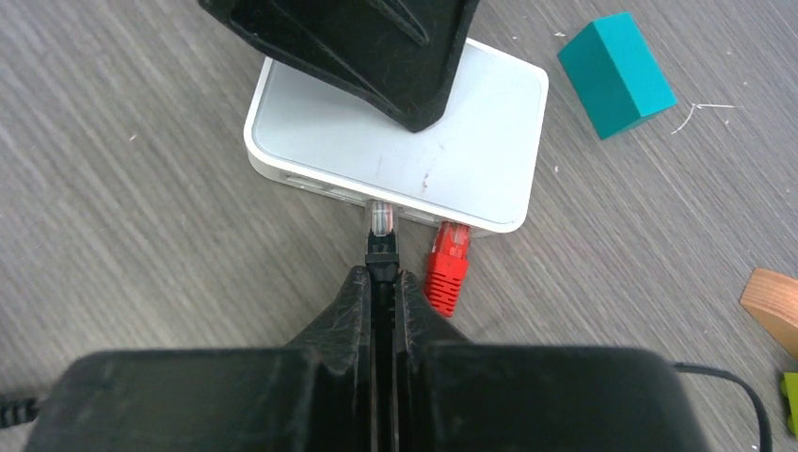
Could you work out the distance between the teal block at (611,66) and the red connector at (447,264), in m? 0.12 meters
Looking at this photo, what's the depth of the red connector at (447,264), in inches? 6 inches
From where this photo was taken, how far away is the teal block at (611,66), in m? 0.18 meters
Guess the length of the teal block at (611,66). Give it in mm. 51 millimeters
